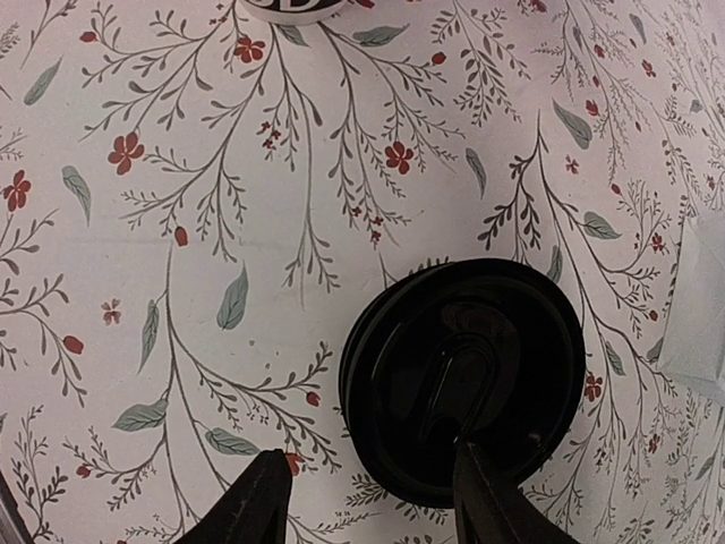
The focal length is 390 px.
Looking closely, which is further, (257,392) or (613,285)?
(613,285)

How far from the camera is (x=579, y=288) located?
18.5cm

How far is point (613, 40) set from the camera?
0.686ft

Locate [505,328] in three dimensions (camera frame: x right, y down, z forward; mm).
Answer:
(55, 23, 142)

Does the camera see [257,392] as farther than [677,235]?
No

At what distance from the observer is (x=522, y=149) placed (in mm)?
182

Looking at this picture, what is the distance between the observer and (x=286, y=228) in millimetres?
156

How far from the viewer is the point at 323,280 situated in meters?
0.16

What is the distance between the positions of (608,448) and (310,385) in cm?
18.6

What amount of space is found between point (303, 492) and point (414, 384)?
73mm

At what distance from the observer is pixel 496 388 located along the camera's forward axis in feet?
0.48

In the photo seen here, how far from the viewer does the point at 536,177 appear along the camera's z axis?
18.3 centimetres

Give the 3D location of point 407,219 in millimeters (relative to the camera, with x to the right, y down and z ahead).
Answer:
(19, -22, 167)

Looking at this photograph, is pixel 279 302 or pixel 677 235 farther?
pixel 677 235

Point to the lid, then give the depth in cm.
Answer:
(465, 379), 14.0 cm

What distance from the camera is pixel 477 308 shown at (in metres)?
0.14

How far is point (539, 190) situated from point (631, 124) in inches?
4.26

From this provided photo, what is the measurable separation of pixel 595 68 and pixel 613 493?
281 millimetres
